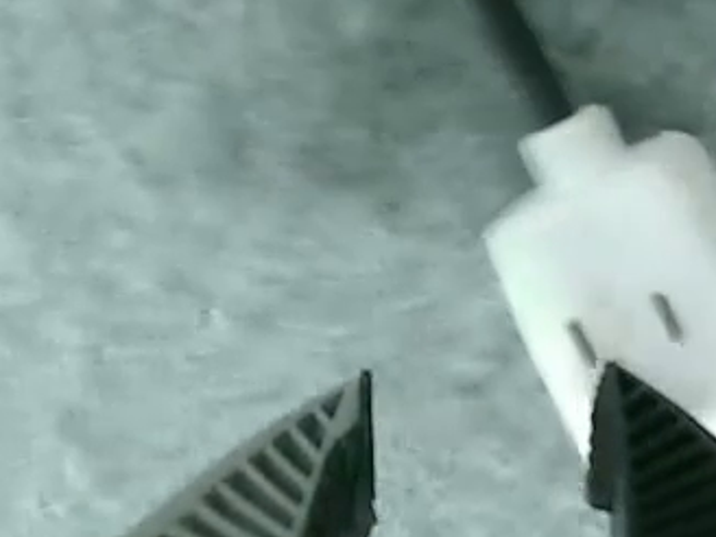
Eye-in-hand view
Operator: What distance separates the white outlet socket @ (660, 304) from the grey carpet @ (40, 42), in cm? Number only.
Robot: 11.7
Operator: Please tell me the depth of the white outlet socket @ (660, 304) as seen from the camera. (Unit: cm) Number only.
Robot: 13.8
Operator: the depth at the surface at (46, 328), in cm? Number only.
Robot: 20.4
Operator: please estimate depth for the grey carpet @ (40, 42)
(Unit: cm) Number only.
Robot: 18.1
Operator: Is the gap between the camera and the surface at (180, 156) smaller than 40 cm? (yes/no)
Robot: yes
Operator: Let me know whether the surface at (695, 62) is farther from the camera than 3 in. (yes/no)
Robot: yes
